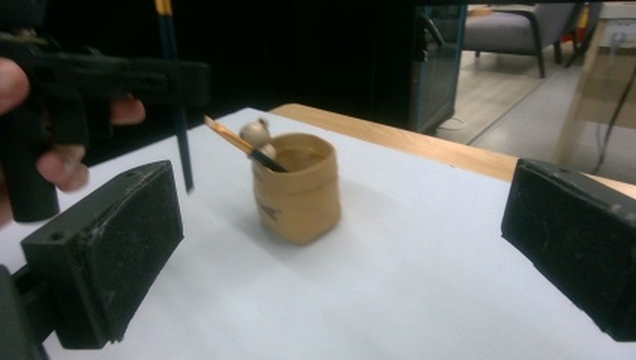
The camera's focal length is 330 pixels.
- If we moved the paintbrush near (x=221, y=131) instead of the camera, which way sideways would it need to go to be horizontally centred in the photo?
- Right.
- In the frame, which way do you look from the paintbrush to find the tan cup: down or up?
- Down.
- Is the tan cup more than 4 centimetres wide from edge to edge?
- Yes.
